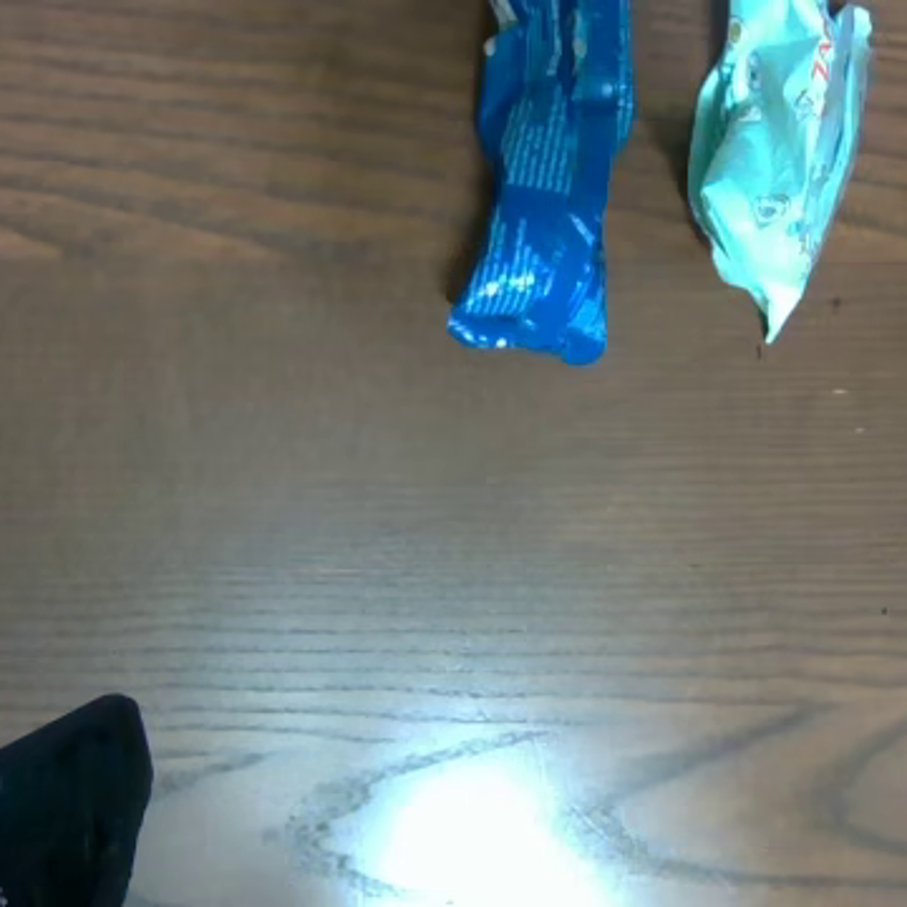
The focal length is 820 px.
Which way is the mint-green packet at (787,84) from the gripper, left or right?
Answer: Right.
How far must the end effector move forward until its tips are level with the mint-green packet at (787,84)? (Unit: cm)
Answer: Approximately 24 cm.
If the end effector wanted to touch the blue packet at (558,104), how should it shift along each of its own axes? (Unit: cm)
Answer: Right 1 cm / up 6 cm / forward 23 cm.
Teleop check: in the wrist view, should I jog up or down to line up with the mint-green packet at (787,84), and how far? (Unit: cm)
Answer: Up 6 cm.
